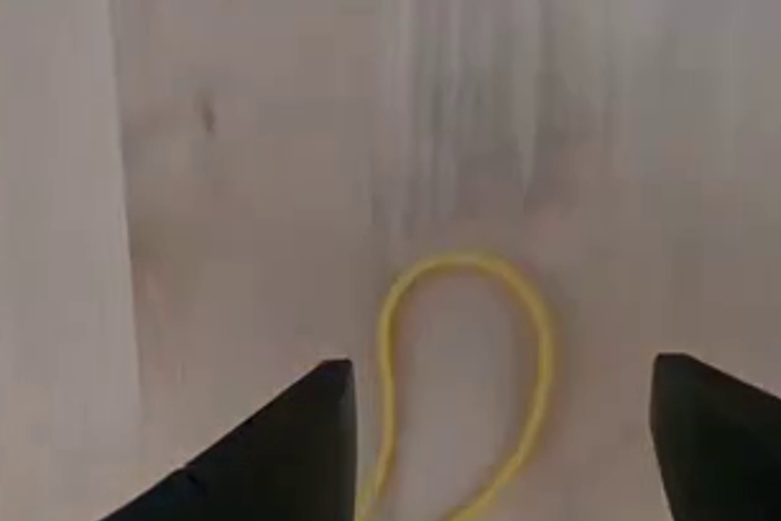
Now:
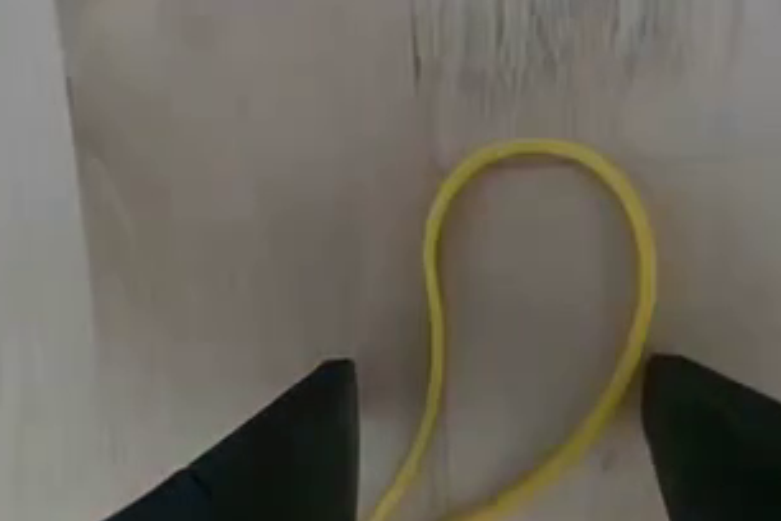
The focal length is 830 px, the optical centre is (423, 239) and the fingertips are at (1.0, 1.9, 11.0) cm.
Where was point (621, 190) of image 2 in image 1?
[523, 291]
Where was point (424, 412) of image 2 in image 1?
[379, 459]
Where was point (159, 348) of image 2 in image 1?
[189, 404]
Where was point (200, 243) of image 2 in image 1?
[220, 328]
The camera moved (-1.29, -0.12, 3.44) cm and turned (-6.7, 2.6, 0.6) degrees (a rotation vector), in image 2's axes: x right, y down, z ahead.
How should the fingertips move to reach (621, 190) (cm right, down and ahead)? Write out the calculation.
Match in image 1: (523, 291)
Lens distortion: small
Corrected for the turn = (523, 291) rotated by (6.7, -2.6, -0.6) degrees = (485, 193)
Disparity in x = 485 - 621 = -136 px
Pixels from centre = 485 - 423 = 62 px
Depth = (focal length × move right - pixels from centre × move ahead) / disparity = (830 × (-1.29) - 62 × 3.44) / (-136) = (-1070.7 - 213.28) / (-136) = -1283.98 / (-136) = 9.4 cm
Right of the camera = (x - centre x) × depth / focal length = (621 - 423) × 9.4 / 830 = 2.2 cm
Down from the camera = (y - centre y) × depth / focal length = (190 - 239) × 9.4 / 830 = -0.6 cm
From the fingertips = (right, down, depth) - fingertips = (2.2, -0.6, 9.4) - (1.0, 1.9, 11.0) = (1.2, -2.5, -1.6) cm
Would closing now pinch that exact spot? no
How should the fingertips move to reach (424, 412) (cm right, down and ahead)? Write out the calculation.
Match in image 1: (379, 459)
Lens distortion: small
Corrected for the turn = (379, 459) rotated by (6.7, -2.6, -0.6) degrees = (344, 359)
Disparity in x = 344 - 424 = -80 px
Pixels from centre = 344 - 423 = -79 px
Depth = (focal length × move right - pixels from centre × move ahead) / disparity = (830 × (-1.29) - (-79) × 3.44) / (-80) = (-1070.7 - (-271.76)) / (-80) = -798.94 / (-80) = 10.0 cm
Right of the camera = (x - centre x) × depth / focal length = (424 - 423) × 10.0 / 830 = 0.0 cm
Down from the camera = (y - centre y) × depth / focal length = (412 - 239) × 10.0 / 830 = 2.1 cm
From the fingertips = (right, down, depth) - fingertips = (0.0, 2.1, 10.0) - (1.0, 1.9, 11.0) = (-1.0, 0.2, -1.0) cm
Would closing now pinch that exact spot? yes
